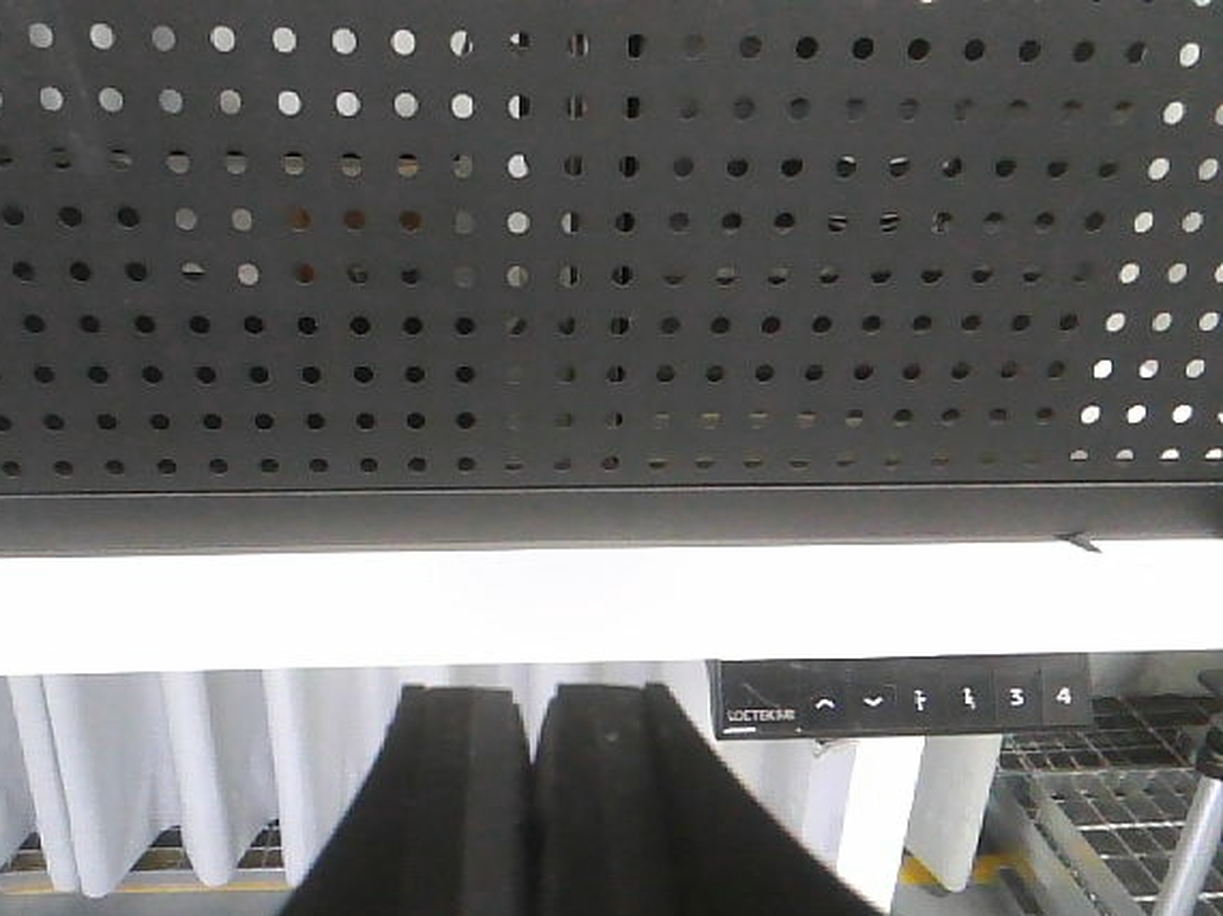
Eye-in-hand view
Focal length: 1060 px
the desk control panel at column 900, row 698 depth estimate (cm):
36.4
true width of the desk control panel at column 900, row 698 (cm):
2.6
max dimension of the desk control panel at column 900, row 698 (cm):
13.7
